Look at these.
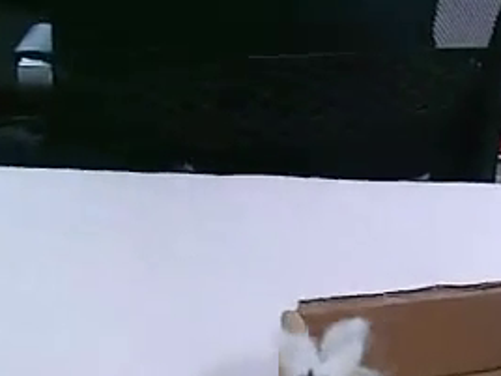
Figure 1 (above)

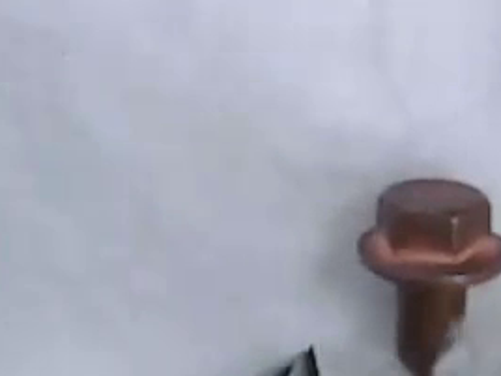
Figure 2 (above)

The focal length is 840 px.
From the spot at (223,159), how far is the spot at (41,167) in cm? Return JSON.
{"value_cm": 2.6}

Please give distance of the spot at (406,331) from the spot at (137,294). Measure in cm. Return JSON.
{"value_cm": 4.1}

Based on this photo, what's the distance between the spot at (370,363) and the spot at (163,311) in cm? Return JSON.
{"value_cm": 3.3}

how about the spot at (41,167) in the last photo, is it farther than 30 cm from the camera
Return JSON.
{"value": false}

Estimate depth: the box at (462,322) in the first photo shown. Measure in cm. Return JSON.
{"value_cm": 30.5}

